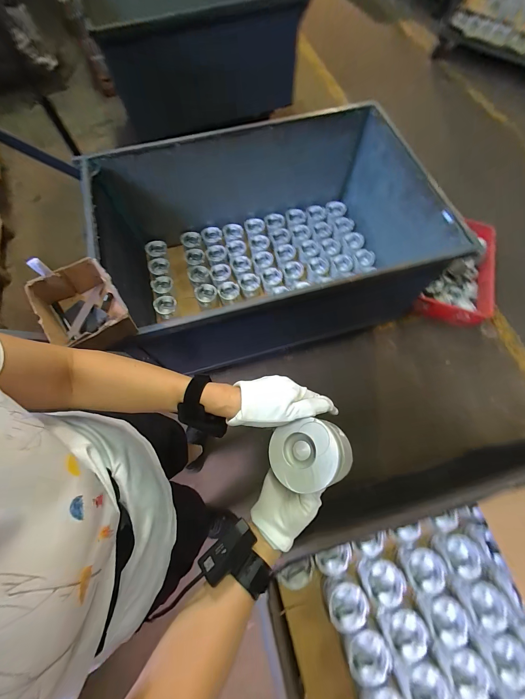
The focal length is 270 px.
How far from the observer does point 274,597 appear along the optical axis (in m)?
0.707

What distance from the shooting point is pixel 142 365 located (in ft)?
1.171

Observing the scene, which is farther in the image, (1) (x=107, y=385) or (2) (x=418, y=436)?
(2) (x=418, y=436)

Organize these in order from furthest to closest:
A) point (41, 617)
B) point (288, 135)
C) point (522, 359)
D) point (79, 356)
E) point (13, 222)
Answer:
point (13, 222) → point (522, 359) → point (288, 135) → point (79, 356) → point (41, 617)

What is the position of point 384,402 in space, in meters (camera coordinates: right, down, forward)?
(0.541, 0.234, 1.191)

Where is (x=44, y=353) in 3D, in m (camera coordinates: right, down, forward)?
(-0.246, 0.004, 0.303)

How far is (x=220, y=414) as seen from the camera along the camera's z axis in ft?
1.113

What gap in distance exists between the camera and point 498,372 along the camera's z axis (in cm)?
130.5

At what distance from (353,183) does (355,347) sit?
0.775m

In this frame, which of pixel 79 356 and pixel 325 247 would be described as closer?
pixel 79 356

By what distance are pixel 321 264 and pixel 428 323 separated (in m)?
0.655

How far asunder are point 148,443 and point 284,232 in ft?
3.748

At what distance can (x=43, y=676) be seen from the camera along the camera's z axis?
0.511 ft

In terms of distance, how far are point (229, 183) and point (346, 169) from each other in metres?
0.542

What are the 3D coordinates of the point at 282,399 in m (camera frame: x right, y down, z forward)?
(0.025, 0.064, 0.341)

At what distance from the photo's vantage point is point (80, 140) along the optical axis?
5.236ft

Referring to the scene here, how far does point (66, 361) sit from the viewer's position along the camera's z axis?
31.9 cm

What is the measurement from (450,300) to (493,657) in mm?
1282

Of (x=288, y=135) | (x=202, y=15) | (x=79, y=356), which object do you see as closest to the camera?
(x=79, y=356)

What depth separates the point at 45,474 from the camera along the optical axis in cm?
21.1

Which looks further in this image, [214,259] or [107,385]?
[214,259]

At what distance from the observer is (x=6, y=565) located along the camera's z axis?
16.6cm

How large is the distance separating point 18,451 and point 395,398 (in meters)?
1.277
